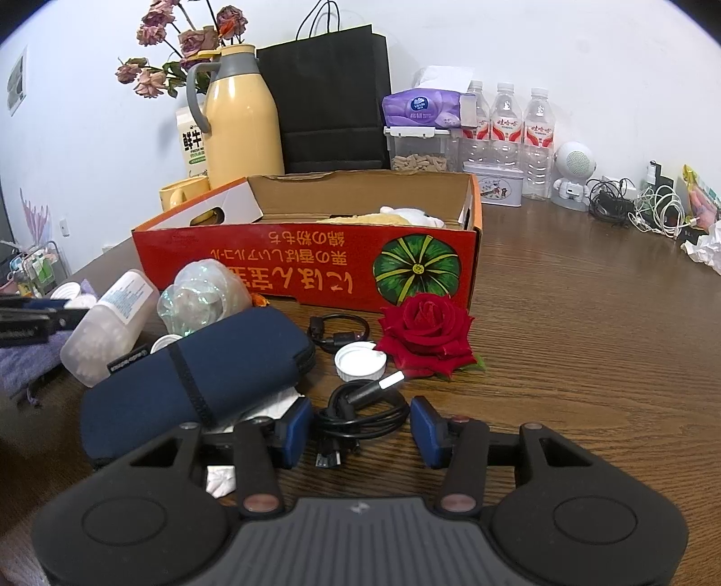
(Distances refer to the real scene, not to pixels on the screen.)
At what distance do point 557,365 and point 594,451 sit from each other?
0.224ft

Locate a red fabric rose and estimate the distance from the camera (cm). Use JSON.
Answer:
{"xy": [426, 336], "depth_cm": 18.0}

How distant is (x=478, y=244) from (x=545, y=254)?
0.196m

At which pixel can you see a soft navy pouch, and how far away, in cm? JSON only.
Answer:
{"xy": [193, 374], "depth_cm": 14.7}

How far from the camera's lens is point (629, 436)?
5.35 inches

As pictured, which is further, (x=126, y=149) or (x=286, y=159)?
(x=126, y=149)

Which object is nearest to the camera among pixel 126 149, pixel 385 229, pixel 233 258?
pixel 385 229

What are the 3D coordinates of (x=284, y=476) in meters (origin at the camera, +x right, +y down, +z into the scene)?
(-0.035, 0.069, 0.140)

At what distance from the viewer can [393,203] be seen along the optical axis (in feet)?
1.361

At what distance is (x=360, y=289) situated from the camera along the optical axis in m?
0.238

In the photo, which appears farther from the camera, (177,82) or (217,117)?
(177,82)

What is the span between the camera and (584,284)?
276 millimetres

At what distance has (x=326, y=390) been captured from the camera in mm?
188

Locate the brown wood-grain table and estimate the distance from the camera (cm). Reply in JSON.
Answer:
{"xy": [586, 338], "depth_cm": 20.9}

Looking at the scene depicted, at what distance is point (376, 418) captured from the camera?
0.450 feet

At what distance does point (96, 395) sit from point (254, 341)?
0.099 m

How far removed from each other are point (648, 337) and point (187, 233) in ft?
1.310

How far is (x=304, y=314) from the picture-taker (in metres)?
0.253

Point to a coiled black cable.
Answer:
(360,412)

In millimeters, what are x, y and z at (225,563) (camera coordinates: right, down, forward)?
(-21, 36, 38)

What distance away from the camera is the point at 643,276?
290mm
